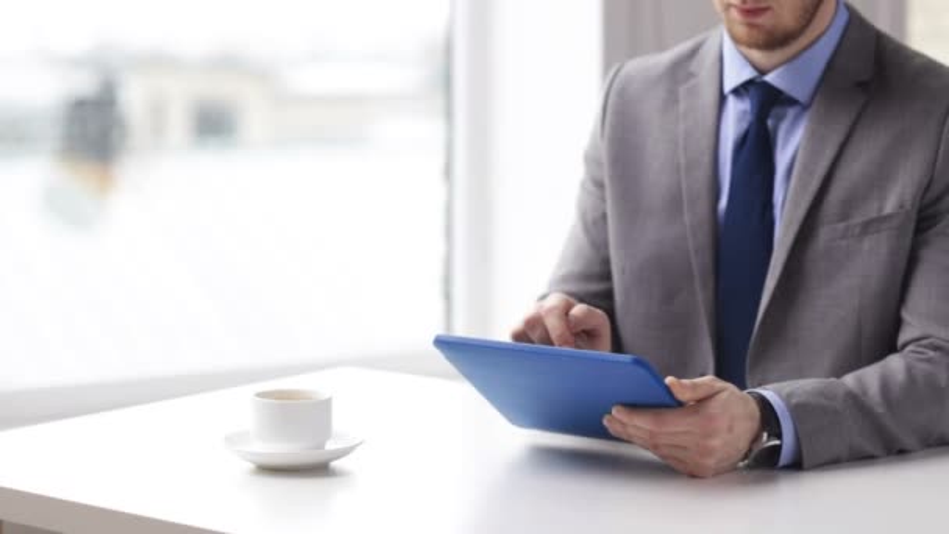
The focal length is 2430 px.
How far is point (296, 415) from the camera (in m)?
2.204
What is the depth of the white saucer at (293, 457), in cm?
218.4
